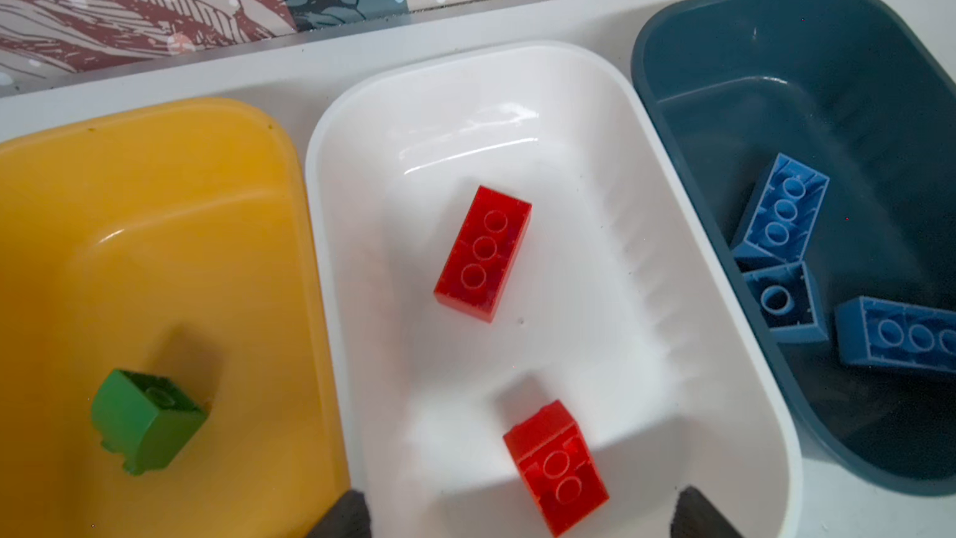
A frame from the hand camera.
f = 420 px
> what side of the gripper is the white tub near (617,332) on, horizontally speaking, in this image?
right
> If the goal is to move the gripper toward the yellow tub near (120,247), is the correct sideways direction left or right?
left
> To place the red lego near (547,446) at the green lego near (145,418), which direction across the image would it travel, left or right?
left
